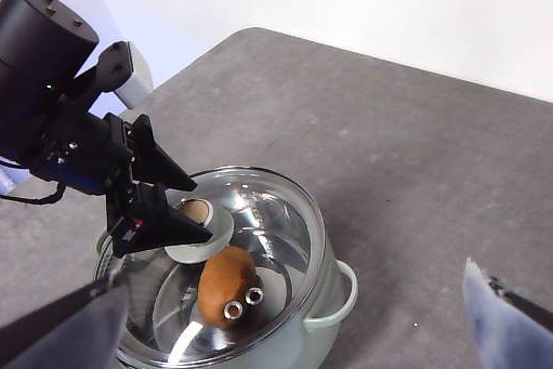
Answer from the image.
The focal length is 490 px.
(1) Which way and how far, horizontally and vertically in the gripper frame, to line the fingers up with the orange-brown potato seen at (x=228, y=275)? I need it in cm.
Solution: Left 7.3 cm and down 19.4 cm
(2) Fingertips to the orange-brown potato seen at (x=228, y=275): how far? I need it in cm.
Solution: About 38.6 cm
